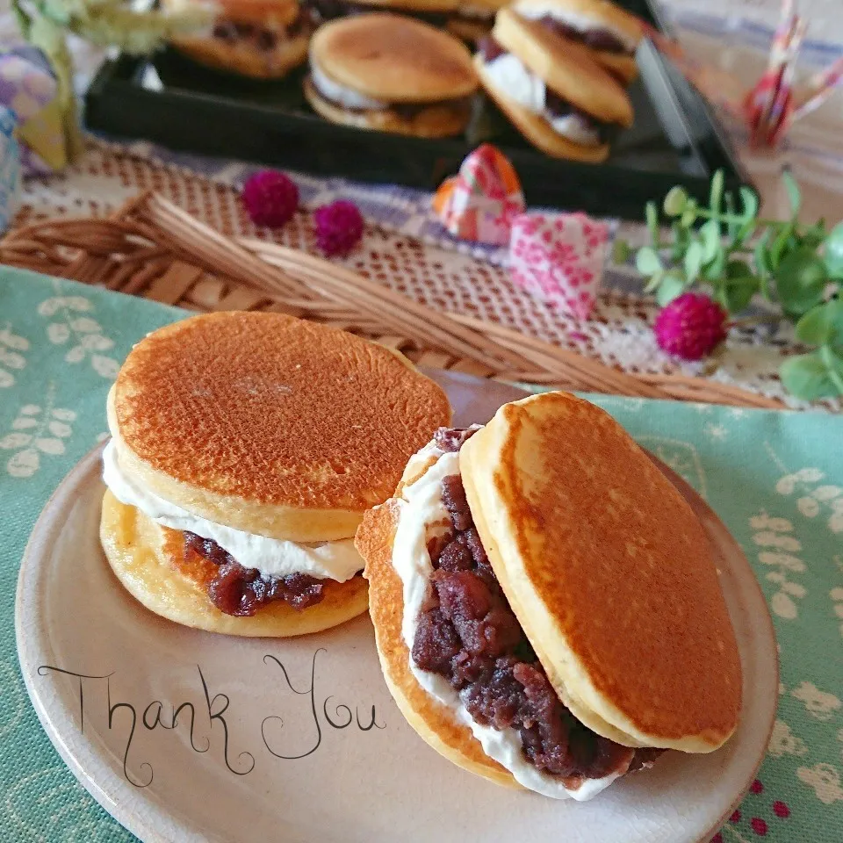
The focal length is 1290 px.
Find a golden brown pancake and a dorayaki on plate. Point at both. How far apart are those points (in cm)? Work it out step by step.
Golden brown pancake: pixel (604, 574), depth ≈ 26.0 cm
Dorayaki on plate: pixel (548, 603), depth ≈ 24.8 cm
Difference in the image plane ≈ 1.3 cm
Depth difference = 26.0 − 24.8 = 1.2 cm
Total distance = √(difference in the image plane² + depth difference²) = √(1.3² + 1.2²) = 1.8 cm
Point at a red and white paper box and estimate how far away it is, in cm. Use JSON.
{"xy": [559, 258], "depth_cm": 46.2}
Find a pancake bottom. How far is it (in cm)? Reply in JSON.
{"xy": [399, 655], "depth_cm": 27.3}
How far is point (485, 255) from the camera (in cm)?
49.5
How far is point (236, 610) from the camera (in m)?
0.29
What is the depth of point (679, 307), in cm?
44.5
